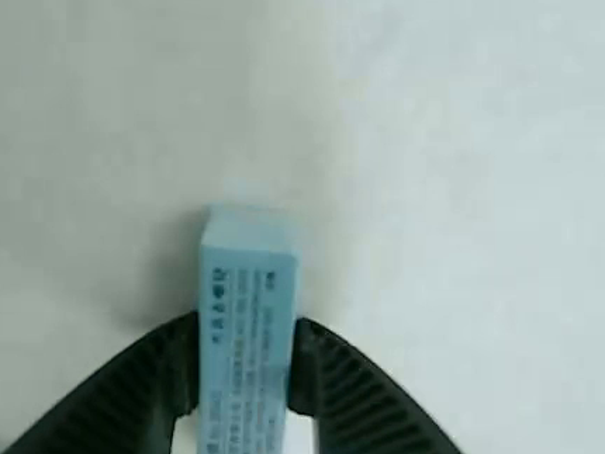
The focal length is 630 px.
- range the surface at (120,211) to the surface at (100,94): 2.7 cm
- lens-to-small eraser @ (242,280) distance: 11.9 cm
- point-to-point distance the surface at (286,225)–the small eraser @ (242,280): 2.4 cm
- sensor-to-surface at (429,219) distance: 15.0 cm
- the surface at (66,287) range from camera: 14.4 cm
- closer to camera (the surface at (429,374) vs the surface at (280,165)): The surface at (280,165)
